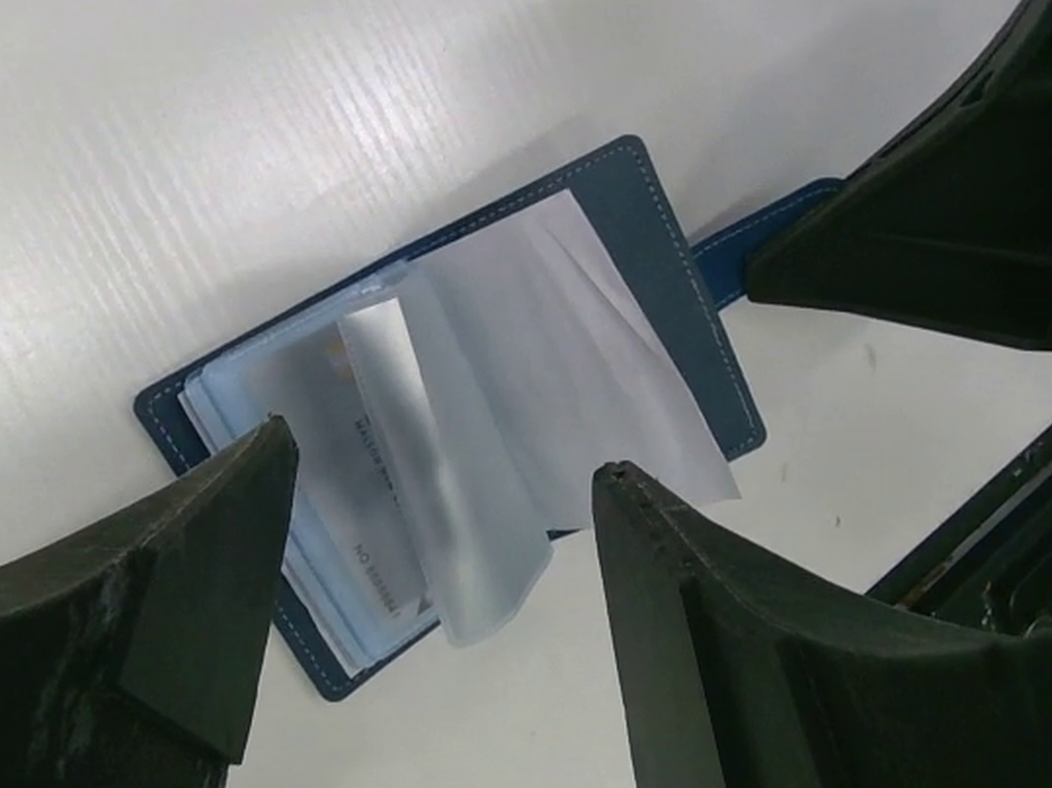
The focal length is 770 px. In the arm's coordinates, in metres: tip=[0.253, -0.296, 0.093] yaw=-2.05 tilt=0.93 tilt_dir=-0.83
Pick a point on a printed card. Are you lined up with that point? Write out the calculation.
Printed card: at (358, 512)
Spot straight below the gripper: (354, 447)
Gap right in the picture ≈ 0.002 m
Gap up in the picture ≈ -0.019 m
Picture right, in the arm's axes = (cos(yaw), sin(yaw)) = (cos(-2.05), sin(-2.05)) = (-0.461, -0.887)
Picture up, in the arm's axes = (-sin(yaw), cos(yaw)) = (0.887, -0.461)
Move = gap right × picture right + gap up × picture up = 0.002 × (-0.461, -0.887) + (-0.019) × (0.887, -0.461) = (-0.018, 0.007) m
Goal = tip + move = (0.253, -0.296) + (-0.018, 0.007) = (0.235, -0.289) m
Distance to move = √((-0.018)² + 0.007²) = 0.019 m
Lined up (within 0.02 m)? 0.019 < 0.02, so yes
